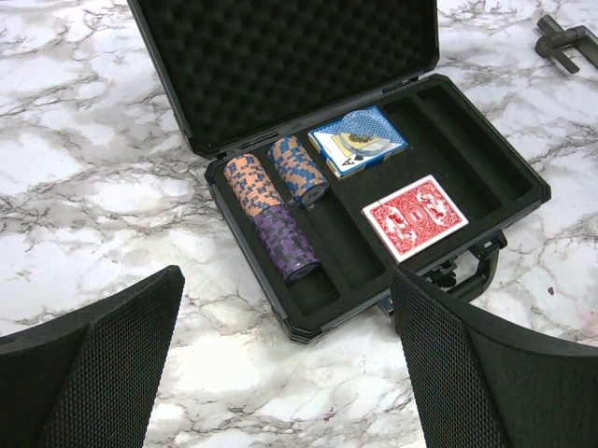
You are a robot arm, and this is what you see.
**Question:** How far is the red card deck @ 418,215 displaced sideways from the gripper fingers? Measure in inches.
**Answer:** Right: 4.9 inches.

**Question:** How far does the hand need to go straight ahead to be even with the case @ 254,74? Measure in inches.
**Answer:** Approx. 11.8 inches.

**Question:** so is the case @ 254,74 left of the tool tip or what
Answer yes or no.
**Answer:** Yes.

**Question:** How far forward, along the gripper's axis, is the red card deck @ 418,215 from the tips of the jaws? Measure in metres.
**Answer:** Approx. 0.167 metres.

